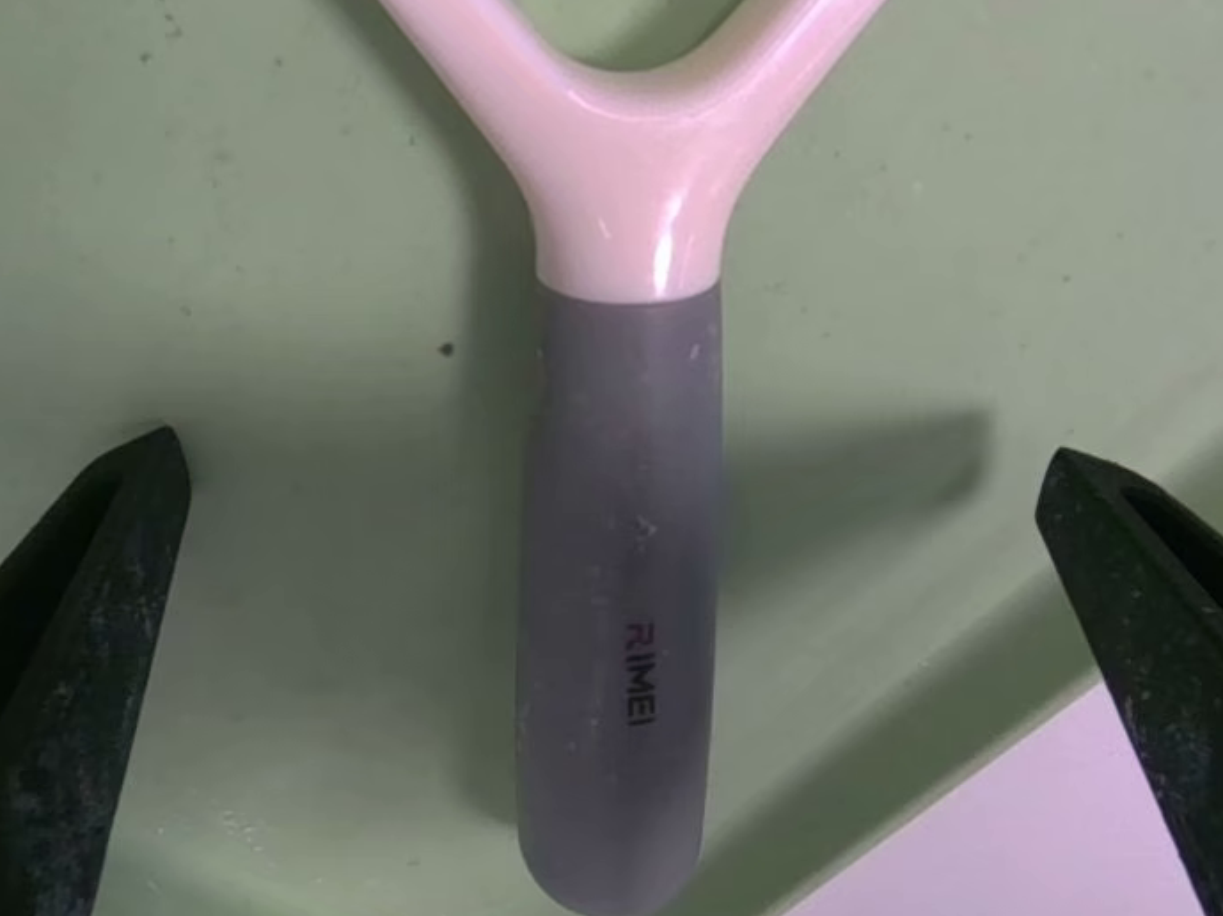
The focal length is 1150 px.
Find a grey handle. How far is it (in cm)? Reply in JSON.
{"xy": [625, 450], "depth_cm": 10.5}
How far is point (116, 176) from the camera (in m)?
0.10
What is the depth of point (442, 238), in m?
0.11
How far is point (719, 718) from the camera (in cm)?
15.0
